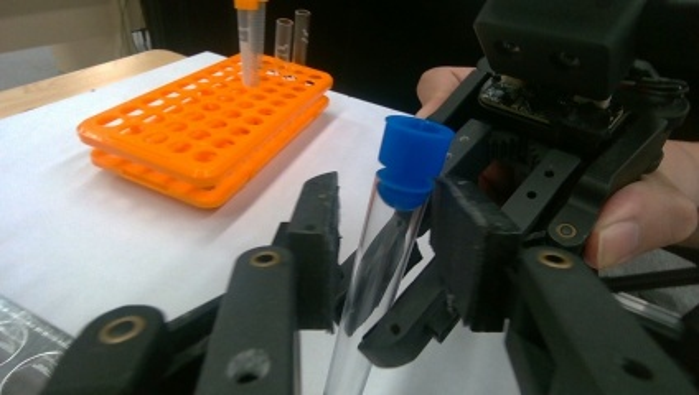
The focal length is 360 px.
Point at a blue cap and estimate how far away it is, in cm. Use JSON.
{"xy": [416, 142], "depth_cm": 8.1}
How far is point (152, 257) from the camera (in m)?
0.247
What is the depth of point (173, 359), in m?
0.063
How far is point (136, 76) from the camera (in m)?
0.458
